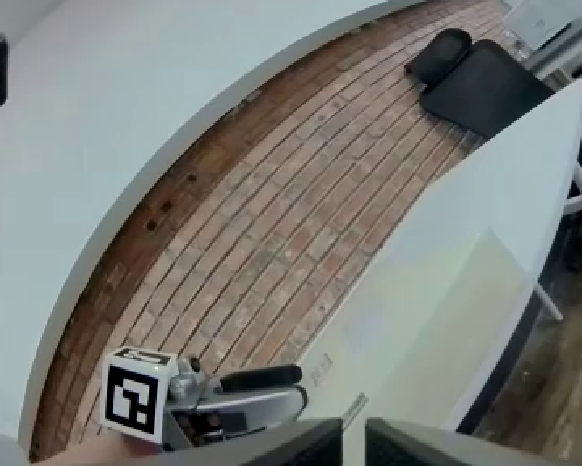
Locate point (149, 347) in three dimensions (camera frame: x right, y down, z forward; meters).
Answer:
(-0.455, 0.322, 0.676)

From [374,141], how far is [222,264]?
0.666 m

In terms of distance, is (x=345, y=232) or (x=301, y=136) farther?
(x=301, y=136)

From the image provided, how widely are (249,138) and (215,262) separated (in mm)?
427

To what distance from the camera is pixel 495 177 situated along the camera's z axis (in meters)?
0.335

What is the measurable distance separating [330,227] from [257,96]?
0.558 metres

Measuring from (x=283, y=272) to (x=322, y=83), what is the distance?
0.739 m

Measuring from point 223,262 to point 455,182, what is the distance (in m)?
0.679

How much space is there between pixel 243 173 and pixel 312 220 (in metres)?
0.271

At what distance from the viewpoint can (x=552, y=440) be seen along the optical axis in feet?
0.879

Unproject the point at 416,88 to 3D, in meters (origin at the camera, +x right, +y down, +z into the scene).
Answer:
(0.499, -0.660, 0.950)

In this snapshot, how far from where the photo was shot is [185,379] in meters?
0.208

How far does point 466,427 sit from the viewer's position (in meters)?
0.541

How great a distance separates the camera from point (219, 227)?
2.530ft

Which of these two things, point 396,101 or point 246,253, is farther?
point 396,101

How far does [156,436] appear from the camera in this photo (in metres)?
0.158

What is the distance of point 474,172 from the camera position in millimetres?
454

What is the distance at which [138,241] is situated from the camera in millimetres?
761

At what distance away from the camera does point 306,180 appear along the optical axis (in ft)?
2.670

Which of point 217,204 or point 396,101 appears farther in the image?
point 396,101

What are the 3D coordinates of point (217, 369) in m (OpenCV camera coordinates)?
(-0.238, 0.392, 0.657)
